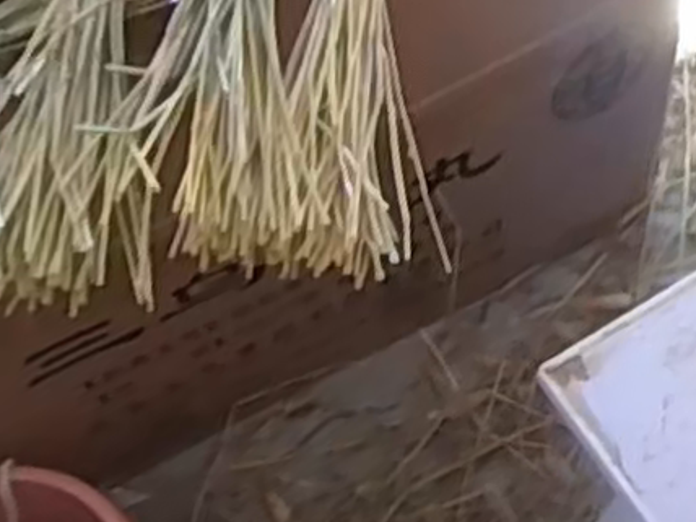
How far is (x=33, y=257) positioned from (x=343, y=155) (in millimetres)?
132

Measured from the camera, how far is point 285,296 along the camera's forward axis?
89.1cm

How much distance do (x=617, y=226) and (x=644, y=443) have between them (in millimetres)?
564

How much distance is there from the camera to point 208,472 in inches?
39.63

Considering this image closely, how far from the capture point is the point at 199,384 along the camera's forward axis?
0.950 metres

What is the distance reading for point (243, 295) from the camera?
2.802ft

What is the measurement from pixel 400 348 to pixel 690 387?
1.768 feet

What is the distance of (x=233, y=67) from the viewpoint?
49.3cm

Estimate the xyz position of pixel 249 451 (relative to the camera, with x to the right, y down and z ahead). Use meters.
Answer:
(-0.086, 0.171, 1.025)

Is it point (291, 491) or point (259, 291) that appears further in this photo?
point (291, 491)

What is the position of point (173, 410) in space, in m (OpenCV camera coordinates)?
(-0.145, 0.127, 0.976)

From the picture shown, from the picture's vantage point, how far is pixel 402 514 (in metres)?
0.976

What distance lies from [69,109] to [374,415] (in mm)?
575

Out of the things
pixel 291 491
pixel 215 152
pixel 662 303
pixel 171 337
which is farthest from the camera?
pixel 291 491

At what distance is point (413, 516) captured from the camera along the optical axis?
97.4cm

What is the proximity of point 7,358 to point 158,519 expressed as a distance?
0.292 meters

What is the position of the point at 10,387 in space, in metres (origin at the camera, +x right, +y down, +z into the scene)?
(-0.228, 0.089, 0.813)

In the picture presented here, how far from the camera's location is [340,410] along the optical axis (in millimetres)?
1046

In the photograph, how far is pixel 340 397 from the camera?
41.43 inches

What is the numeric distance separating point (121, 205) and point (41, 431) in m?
0.458

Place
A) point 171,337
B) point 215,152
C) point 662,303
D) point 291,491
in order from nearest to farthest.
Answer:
point 215,152 < point 662,303 < point 171,337 < point 291,491

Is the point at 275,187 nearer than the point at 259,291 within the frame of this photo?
Yes
